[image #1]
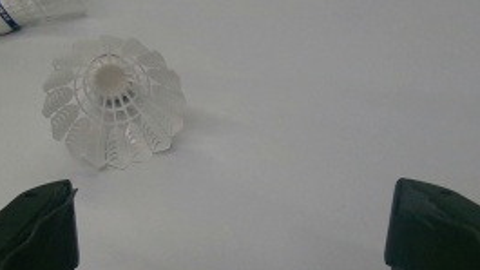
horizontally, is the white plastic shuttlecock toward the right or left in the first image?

Left.

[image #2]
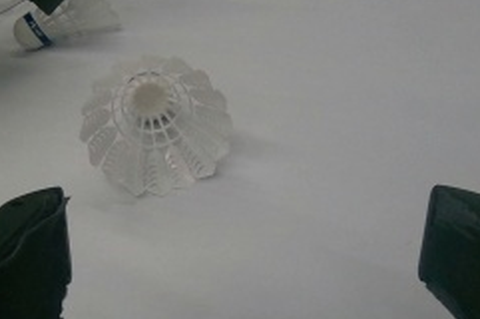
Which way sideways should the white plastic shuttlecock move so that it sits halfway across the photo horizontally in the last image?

Right.

